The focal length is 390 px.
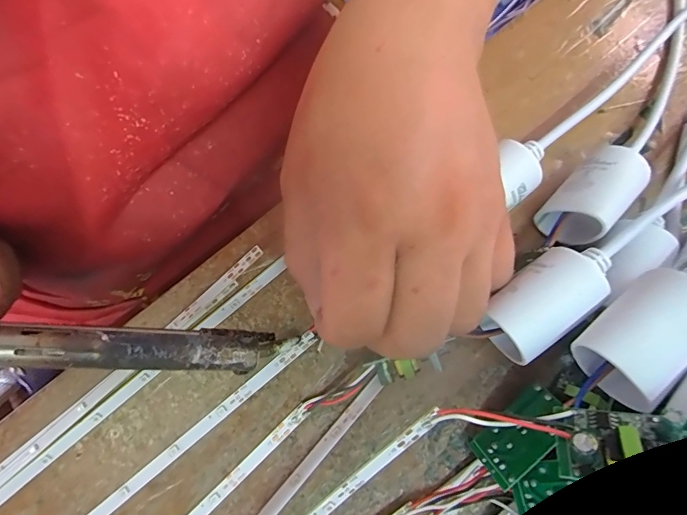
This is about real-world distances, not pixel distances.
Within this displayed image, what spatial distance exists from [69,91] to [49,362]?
9.5 cm

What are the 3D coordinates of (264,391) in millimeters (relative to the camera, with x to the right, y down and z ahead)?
(-36, 61, 176)

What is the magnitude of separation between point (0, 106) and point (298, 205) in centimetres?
13.9

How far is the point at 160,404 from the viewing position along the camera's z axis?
0.174 metres

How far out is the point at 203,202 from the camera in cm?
20.4

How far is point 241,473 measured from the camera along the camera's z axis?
0.166m

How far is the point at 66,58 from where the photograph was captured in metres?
0.133

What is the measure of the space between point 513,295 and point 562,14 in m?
0.183

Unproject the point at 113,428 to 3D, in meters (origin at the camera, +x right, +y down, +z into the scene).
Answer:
(-0.102, 0.076, 0.172)

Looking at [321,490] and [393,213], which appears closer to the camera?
[393,213]

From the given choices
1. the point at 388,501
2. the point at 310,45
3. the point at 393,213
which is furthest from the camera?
the point at 310,45

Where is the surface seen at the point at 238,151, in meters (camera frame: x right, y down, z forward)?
(-0.059, -0.059, 0.217)

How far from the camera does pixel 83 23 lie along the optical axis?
0.128 m

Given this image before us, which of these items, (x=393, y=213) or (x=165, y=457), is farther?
(x=165, y=457)

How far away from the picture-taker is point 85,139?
0.150m

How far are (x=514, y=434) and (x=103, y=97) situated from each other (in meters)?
0.202

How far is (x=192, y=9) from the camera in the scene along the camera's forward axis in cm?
16.5

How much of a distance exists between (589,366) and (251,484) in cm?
14.4

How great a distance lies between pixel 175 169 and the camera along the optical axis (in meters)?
0.199

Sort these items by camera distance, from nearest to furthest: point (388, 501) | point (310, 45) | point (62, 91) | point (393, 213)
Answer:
point (393, 213), point (62, 91), point (388, 501), point (310, 45)

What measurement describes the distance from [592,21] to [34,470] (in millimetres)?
359

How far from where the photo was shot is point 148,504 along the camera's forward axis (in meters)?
0.163
